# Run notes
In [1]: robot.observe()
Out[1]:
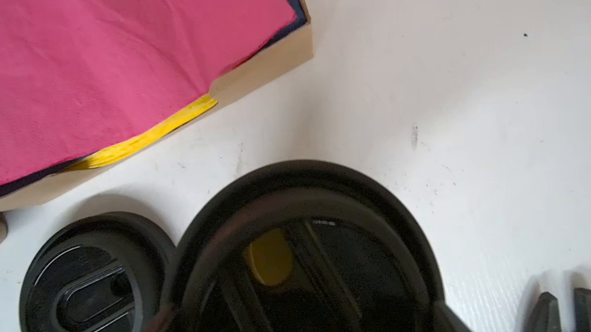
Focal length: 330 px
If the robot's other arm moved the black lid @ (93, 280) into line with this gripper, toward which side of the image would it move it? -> right
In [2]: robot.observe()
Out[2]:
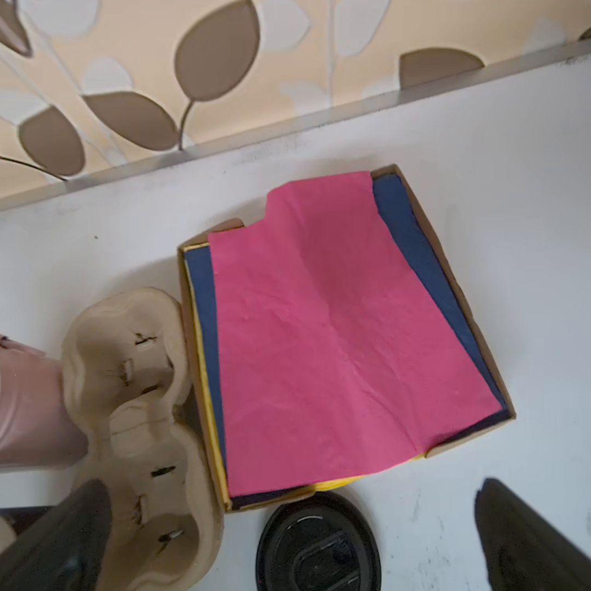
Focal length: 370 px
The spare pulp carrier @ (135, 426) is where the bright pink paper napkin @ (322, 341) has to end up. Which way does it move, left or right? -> left
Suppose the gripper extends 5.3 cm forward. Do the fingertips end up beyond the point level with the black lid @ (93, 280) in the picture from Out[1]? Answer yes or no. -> no
